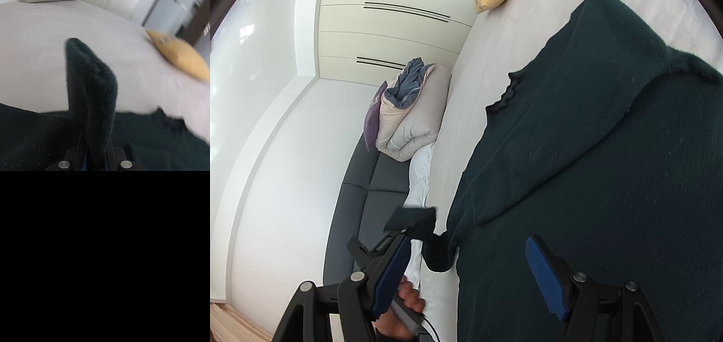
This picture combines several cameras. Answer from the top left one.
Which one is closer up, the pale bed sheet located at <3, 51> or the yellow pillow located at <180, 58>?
The pale bed sheet is in front.

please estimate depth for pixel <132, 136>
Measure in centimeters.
Its depth is about 28.2 cm.

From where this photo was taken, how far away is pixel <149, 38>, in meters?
Pixel <149, 38> sits about 1.074 m away.

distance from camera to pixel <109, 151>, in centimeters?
I'd say 9.7 cm.

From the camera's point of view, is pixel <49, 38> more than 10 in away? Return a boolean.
true

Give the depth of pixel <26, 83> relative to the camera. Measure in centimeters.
About 28.4 cm from the camera.

